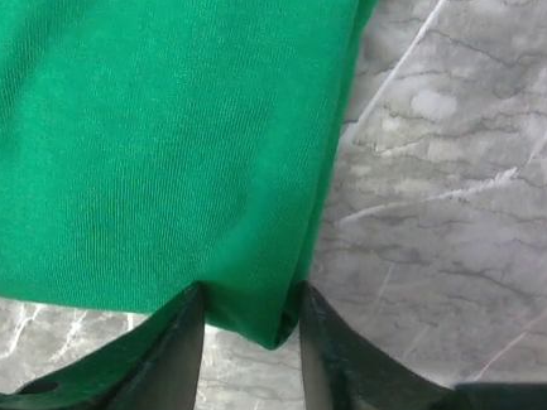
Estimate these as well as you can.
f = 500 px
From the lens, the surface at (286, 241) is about 5.3 in away.
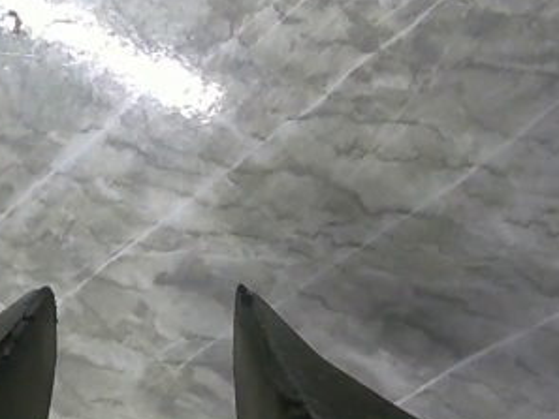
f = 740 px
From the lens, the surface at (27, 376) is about 4.6 in away.
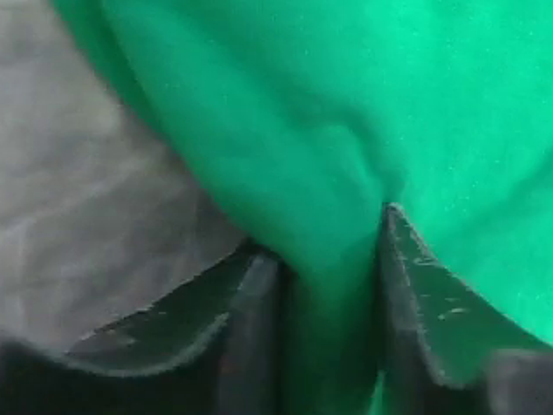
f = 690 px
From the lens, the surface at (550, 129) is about 7.5 in away.
